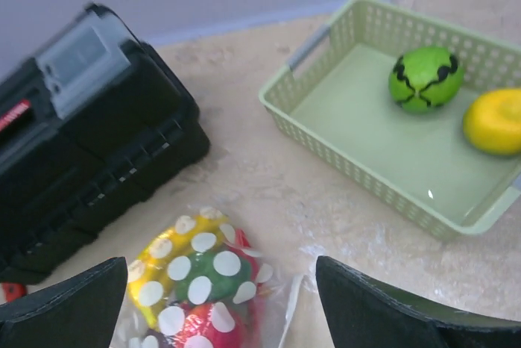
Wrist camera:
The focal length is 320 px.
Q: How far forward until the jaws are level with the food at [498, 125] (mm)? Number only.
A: 214
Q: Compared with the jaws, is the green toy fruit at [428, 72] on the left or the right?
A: right
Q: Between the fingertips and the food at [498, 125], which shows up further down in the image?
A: the fingertips
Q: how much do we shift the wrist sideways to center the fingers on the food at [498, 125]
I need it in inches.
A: right 12.0
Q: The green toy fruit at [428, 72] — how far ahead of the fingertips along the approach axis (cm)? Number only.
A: 27.5
